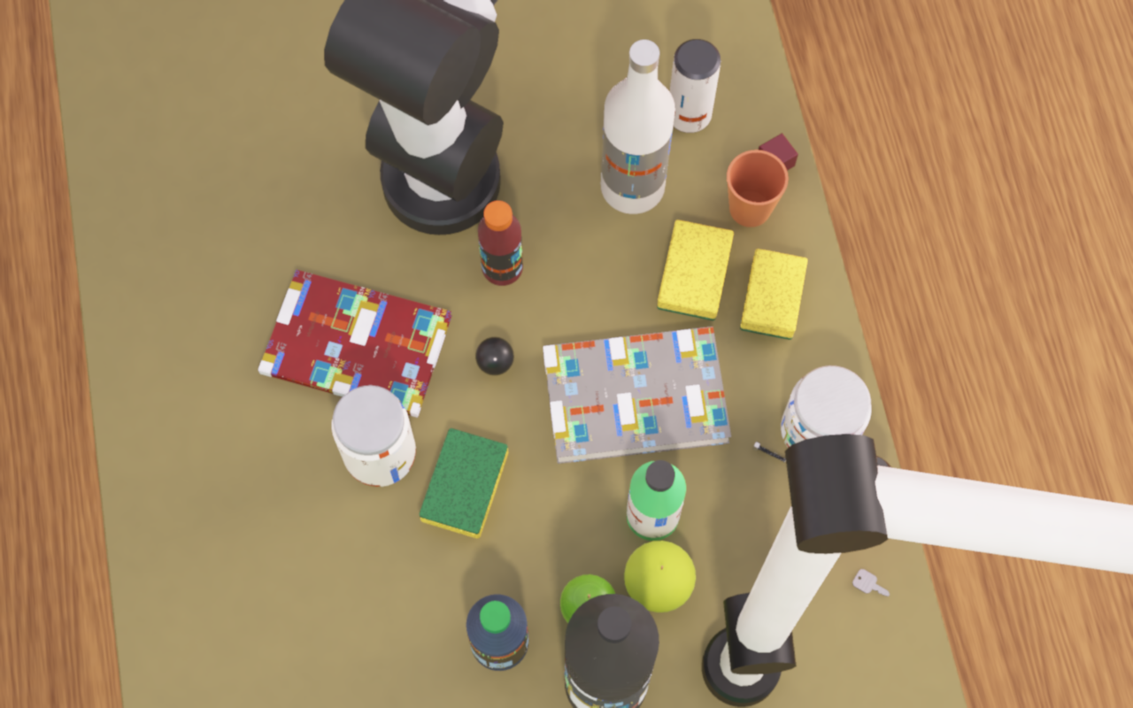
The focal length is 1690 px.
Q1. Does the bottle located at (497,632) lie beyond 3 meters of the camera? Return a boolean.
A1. false

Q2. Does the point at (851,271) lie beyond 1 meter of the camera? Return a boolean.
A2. true

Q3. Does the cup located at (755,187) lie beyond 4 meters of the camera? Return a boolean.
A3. false

